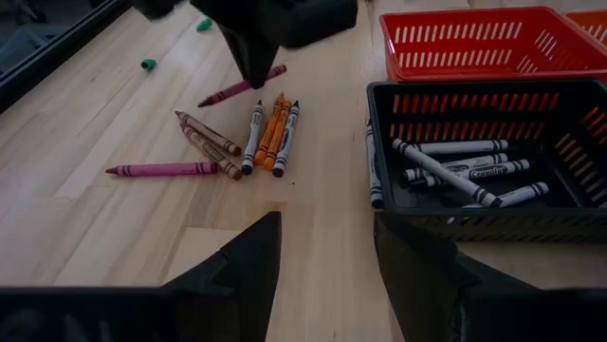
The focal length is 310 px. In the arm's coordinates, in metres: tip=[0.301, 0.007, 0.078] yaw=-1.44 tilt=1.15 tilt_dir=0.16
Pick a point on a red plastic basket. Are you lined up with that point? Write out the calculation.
Red plastic basket: pixel (591, 19)
Where the gripper would land, going straight down: (333, 318)
Offset right in the picture ≈ 0.240 m
Offset up in the picture ≈ 0.223 m
Picture right, in the arm's axes = (cos(yaw), sin(yaw)) = (cos(-1.44), sin(-1.44)) = (0.130, -0.991)
Picture up, in the arm's axes = (-sin(yaw), cos(yaw)) = (0.991, 0.130)
Move = offset right * picture right + offset up * picture up = 0.240 * (0.130, -0.991) + 0.223 * (0.991, 0.130) = (0.252, -0.209) m
Goal = tip + move = (0.301, 0.007) + (0.252, -0.209) = (0.553, -0.202) m
Length of the move = sqrt(0.252^2 + (-0.209)^2) = 0.327 m
Lined up (within 0.02 m)? 0.327 >= 0.02, so no
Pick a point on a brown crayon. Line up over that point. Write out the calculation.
Brown crayon: pixel (232, 171)
Where the gripper would land, going straight down: (333, 318)
Offset right in the picture ≈ -0.072 m
Offset up in the picture ≈ 0.106 m
Picture right, in the arm's axes = (cos(yaw), sin(yaw)) = (cos(-1.44), sin(-1.44)) = (0.130, -0.991)
Picture up, in the arm's axes = (-sin(yaw), cos(yaw)) = (0.991, 0.130)
Move = offset right * picture right + offset up * picture up = -0.072 * (0.130, -0.991) + 0.106 * (0.991, 0.130) = (0.096, 0.085) m
Goal = tip + move = (0.301, 0.007) + (0.096, 0.085) = (0.397, 0.092) m
Length of the move = sqrt(0.096^2 + 0.085^2) = 0.128 m
Lined up before the move (within 0.02 m)? 0.128 >= 0.02, so no
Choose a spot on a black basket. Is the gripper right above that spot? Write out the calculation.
Black basket: pixel (544, 114)
Where the gripper would land, going straight down: (333, 318)
Offset right in the picture ≈ 0.163 m
Offset up in the picture ≈ 0.126 m
Picture right, in the arm's axes = (cos(yaw), sin(yaw)) = (cos(-1.44), sin(-1.44)) = (0.130, -0.991)
Picture up, in the arm's axes = (-sin(yaw), cos(yaw)) = (0.991, 0.130)
Move = offset right * picture right + offset up * picture up = 0.163 * (0.130, -0.991) + 0.126 * (0.991, 0.130) = (0.146, -0.145) m
Goal = tip + move = (0.301, 0.007) + (0.146, -0.145) = (0.447, -0.138) m
Length of the move = sqrt(0.146^2 + (-0.145)^2) = 0.206 m
Lined up (within 0.02 m)? 0.206 >= 0.02, so no
